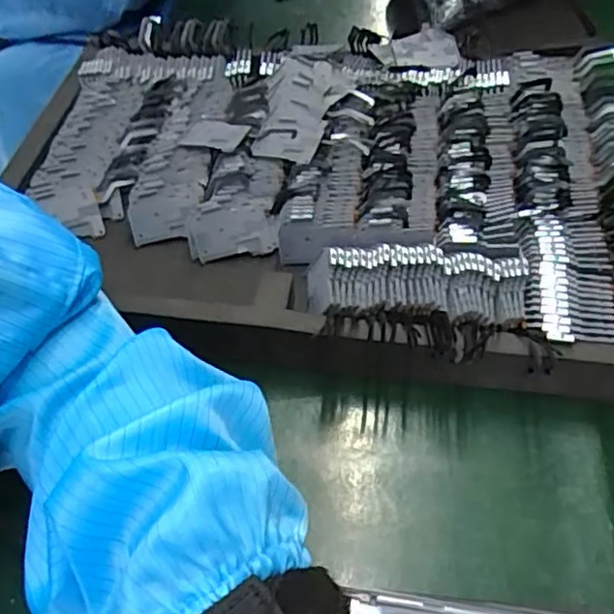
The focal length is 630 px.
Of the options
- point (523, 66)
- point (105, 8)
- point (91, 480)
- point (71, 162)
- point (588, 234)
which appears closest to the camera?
point (91, 480)

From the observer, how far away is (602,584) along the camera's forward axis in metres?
0.305

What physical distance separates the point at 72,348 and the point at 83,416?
38 mm

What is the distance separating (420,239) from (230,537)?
241mm

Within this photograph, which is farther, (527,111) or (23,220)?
(527,111)

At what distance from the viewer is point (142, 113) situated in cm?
48.7

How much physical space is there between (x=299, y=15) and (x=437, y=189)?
0.358 meters

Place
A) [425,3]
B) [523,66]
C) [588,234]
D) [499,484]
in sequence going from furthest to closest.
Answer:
[425,3], [523,66], [588,234], [499,484]

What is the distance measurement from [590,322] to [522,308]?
0.036m

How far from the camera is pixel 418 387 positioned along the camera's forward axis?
37.9cm

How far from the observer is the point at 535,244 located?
37.7cm

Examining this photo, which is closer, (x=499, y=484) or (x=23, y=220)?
(x=23, y=220)

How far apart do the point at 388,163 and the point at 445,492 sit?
0.723ft

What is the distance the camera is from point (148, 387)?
27.0 centimetres

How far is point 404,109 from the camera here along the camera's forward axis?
46.5 cm

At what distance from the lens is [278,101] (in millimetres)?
470

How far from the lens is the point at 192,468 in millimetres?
211

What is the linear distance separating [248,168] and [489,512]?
26.7 centimetres

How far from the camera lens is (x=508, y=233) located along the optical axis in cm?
38.9

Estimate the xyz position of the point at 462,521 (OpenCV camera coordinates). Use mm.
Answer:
(81, 112, 327)

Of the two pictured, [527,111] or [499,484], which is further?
[527,111]

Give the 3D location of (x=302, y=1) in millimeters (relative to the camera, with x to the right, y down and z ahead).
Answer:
(-5, -323, 673)

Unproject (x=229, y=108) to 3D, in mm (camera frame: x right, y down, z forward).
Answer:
(-60, -152, 485)
